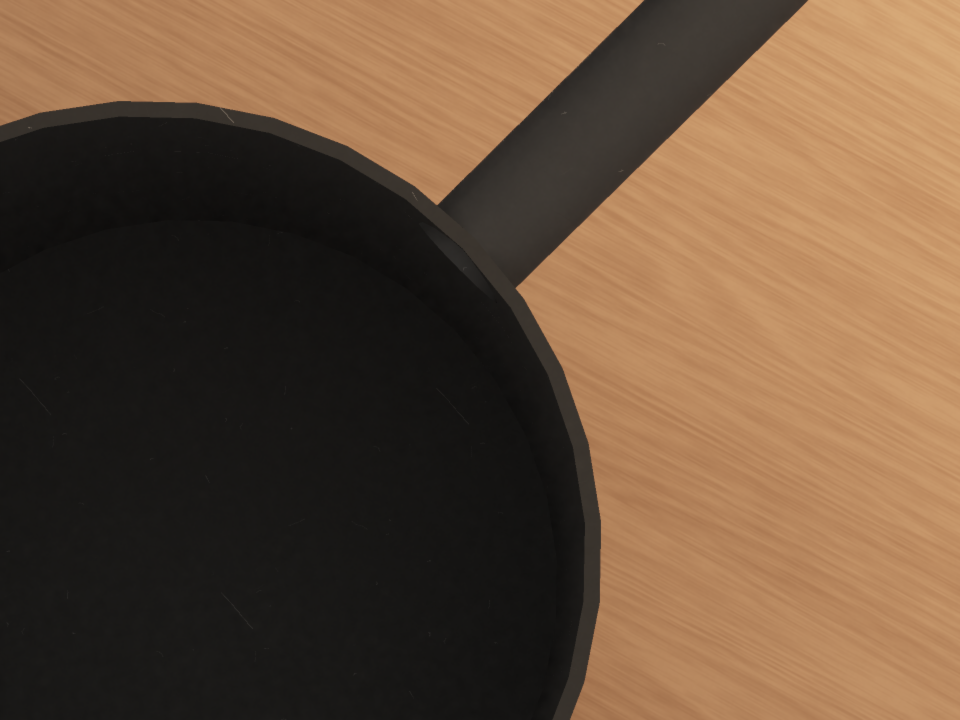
Prompt: Is the spot at column 524, row 457 at less than 80 centimeters from the camera? Answer yes or no.
Response: yes

Prompt: Not the pixel distance, the real one: how far is the spot at column 925, row 426 from the spot at column 600, row 428?
Response: 7.1 centimeters

Prompt: Find the distance between the spot at column 734, row 544 and the camera.
Response: 64.1 centimeters

Prompt: what is distance between the spot at column 116, row 694 and the spot at column 423, row 263
Response: 11.7 centimeters

Prompt: Taking depth into account, what's the distance between the spot at column 524, row 457 and the spot at column 734, row 544?
Response: 4.9 centimeters

Prompt: For this image, determine the depth of the spot at column 423, row 263.
Response: 60.0 centimeters

Prompt: Find the distance between the spot at column 116, row 694 and the camera.
Response: 63.2 centimeters

Prompt: Guess how far the spot at column 255, row 108 is from the lens.
Response: 65.4 centimeters

